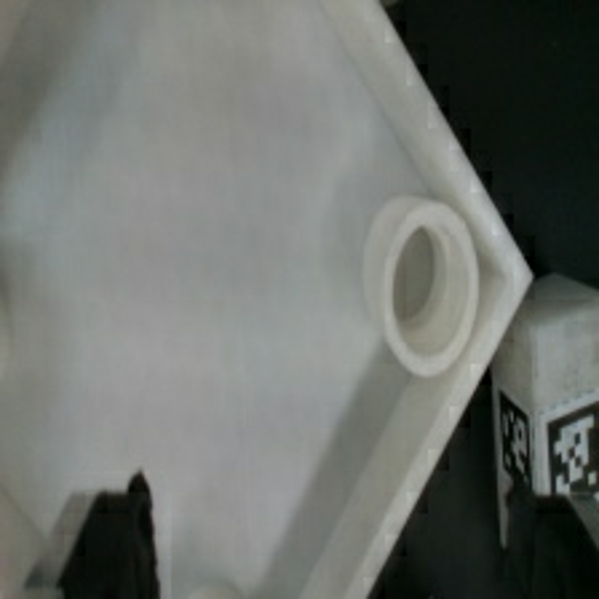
Give me the direct distance from the round corner socket near [429, 282] to the tagged leg near [557, 402].
[a] 5.0 cm [b] 3.5 cm [c] 2.5 cm [d] 7.1 cm
Answer: a
How far does the camera sit from the tagged leg near [557, 402]?
[a] 15.1 cm [b] 21.9 cm
Answer: a
How far from the camera would you say the round corner socket near [429, 282] is?
[a] 16.2 cm [b] 9.4 cm [c] 28.1 cm [d] 48.6 cm
Answer: a
What's the 3D distance the surface at [46, 263] to the surface at [391, 399]?
[a] 21.8 cm [b] 13.1 cm
Answer: b
For the log: distance between the surface at [201, 399] and the surface at [92, 386]?
[a] 3.9 cm [b] 9.6 cm [c] 6.2 cm [d] 2.5 cm
Answer: a
What depth would a depth sensor at the camera report for the surface at [201, 399]?
[a] 16.1 cm [b] 26.2 cm
Answer: a
distance from camera to the surface at [46, 263]?
[a] 15.0 cm [b] 7.7 cm
Answer: a
Who's closer to the camera, the surface at [97, 30] or the surface at [391, 399]?
[a] the surface at [97, 30] [b] the surface at [391, 399]
Answer: a
